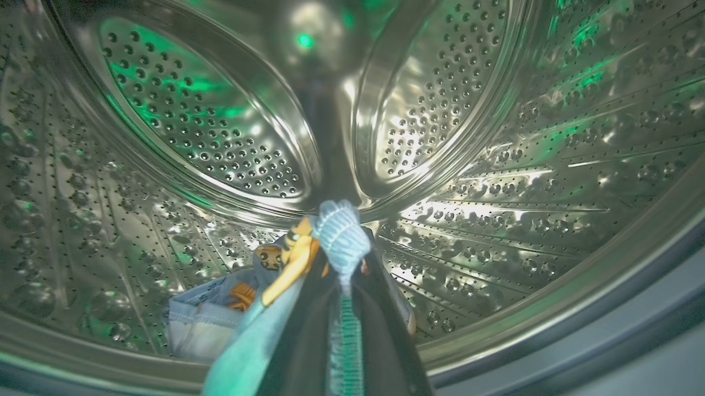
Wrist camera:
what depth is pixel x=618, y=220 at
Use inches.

8.2

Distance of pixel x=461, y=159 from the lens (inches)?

14.6

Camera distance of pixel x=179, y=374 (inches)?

5.3

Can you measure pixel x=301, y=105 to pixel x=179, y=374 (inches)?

10.4

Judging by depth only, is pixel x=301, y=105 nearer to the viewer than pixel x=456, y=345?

no

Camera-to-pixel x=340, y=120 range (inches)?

12.6

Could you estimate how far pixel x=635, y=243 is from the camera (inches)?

5.1

